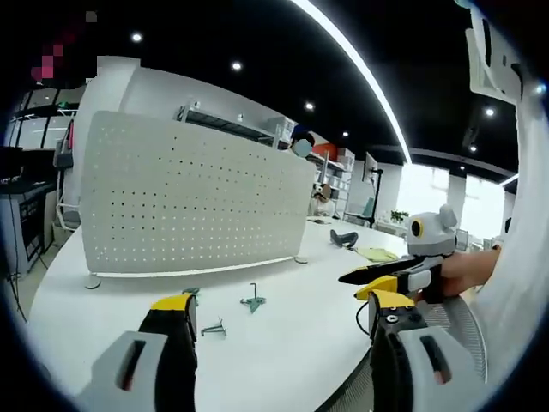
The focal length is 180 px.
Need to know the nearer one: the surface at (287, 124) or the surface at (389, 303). The surface at (389, 303)
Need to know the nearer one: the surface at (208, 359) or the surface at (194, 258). The surface at (208, 359)
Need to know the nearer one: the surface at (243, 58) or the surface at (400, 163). The surface at (243, 58)
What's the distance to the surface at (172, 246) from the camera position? 38.0 cm
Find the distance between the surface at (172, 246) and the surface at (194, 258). 6.9 cm
